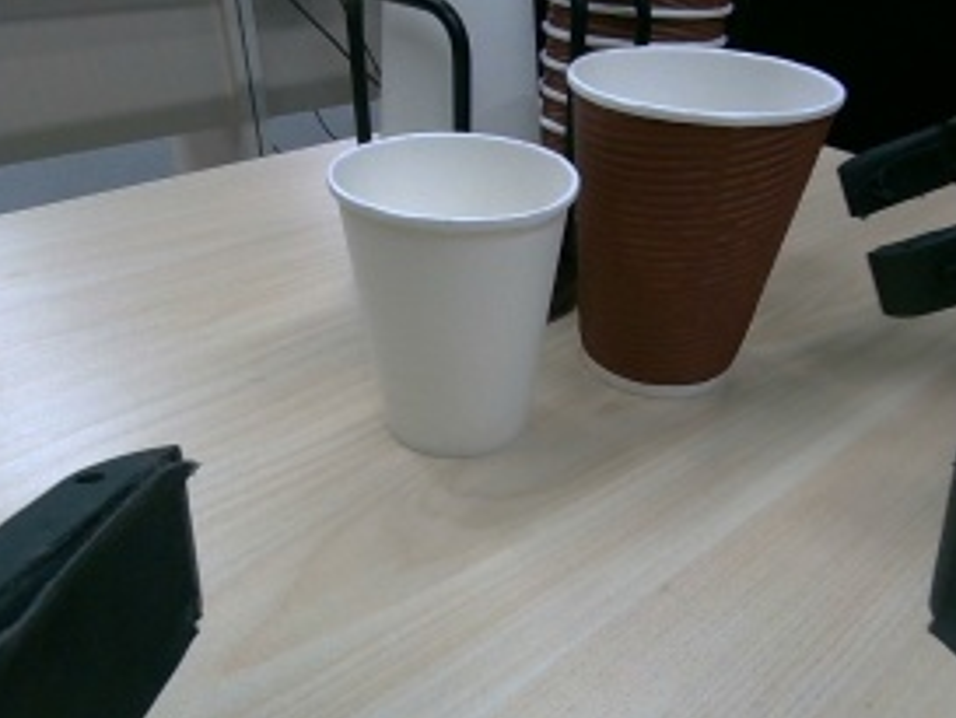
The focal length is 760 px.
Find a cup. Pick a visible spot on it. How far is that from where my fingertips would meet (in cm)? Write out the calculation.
Where the fingertips would meet: pixel (568, 465), depth ≈ 11.4 cm
Cup: pixel (456, 197), depth ≈ 26.4 cm
Forward = object depth − fingertip depth = 26.4 − 11.4 = 15.0 cm
Right of the fingertips ≈ -2.6 cm
Down from the fingertips ≈ -8.3 cm
Straight-line distance = √(forward² + right² + down²) = √(15.0² + (-2.6)² + (-8.3)²) = 17.3 cm
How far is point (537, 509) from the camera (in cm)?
24.3
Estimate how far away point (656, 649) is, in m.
0.20
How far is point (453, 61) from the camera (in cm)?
26.4
